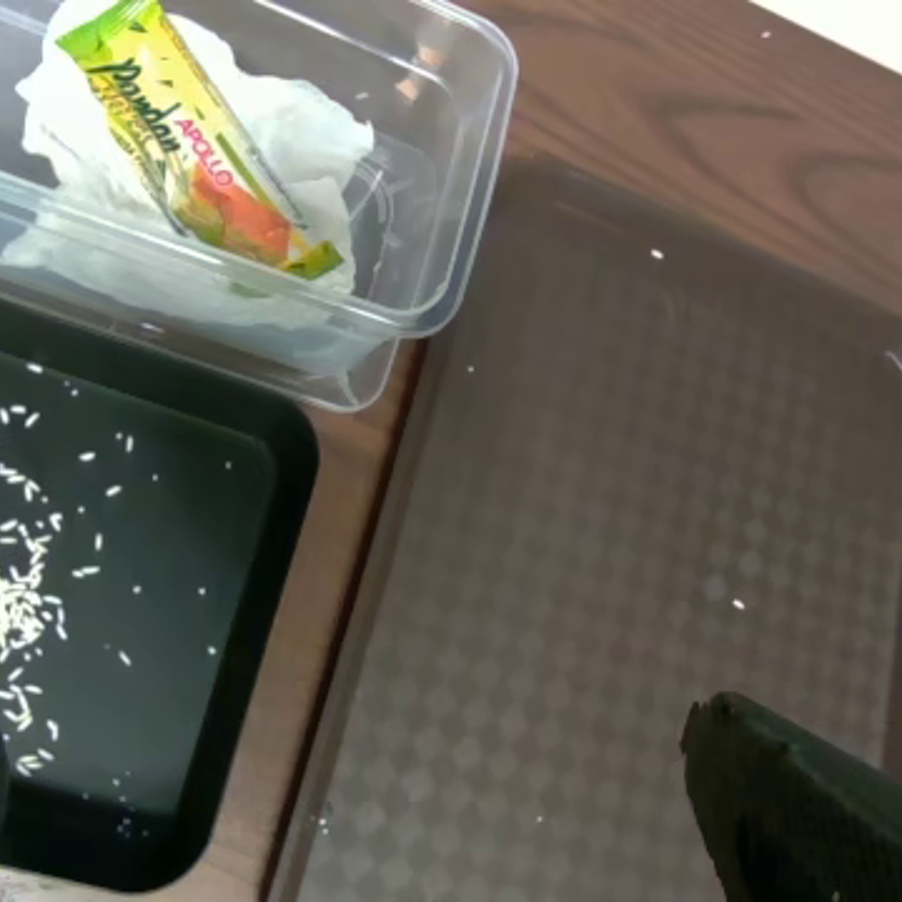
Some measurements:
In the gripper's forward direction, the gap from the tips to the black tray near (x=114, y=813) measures 14.9cm.
